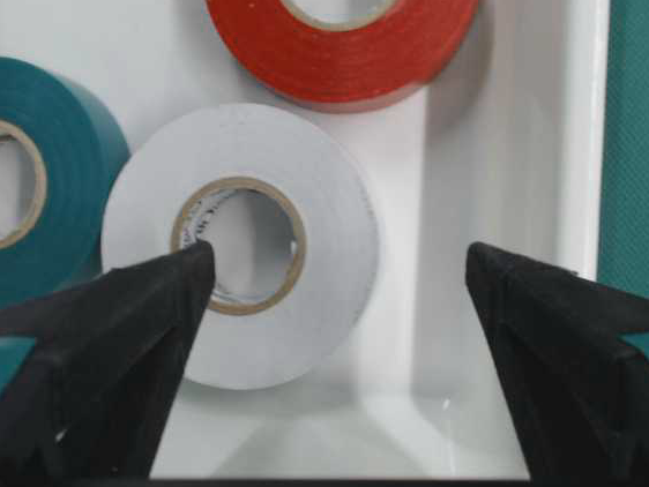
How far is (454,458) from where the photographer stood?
7.88 inches

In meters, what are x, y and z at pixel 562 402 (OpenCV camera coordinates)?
(0.043, 0.028, 0.132)

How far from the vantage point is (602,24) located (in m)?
0.161

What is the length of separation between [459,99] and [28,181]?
0.128 m

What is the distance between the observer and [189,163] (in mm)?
194

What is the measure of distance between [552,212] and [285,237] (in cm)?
7.5

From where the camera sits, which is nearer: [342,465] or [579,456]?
[579,456]

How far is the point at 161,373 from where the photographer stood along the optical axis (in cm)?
13.8

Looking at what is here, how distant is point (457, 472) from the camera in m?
0.199

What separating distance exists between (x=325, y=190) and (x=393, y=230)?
2.7 cm

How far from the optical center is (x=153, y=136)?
0.642 ft

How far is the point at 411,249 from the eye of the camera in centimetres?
20.5

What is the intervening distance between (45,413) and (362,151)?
0.435ft

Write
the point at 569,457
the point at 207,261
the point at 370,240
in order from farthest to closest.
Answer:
the point at 370,240 → the point at 207,261 → the point at 569,457

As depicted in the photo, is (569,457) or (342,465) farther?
(342,465)

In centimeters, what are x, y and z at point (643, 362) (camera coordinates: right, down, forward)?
(4.0, 1.5, 9.3)

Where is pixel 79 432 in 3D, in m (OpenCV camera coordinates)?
(-0.042, 0.032, 0.126)

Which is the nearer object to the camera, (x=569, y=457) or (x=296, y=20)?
(x=569, y=457)

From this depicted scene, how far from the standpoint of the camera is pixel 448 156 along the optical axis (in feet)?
0.669

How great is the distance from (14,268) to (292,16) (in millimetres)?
101

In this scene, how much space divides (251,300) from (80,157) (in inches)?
2.37

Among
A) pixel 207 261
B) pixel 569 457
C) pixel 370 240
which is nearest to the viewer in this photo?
pixel 569 457

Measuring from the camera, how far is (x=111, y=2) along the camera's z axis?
217mm
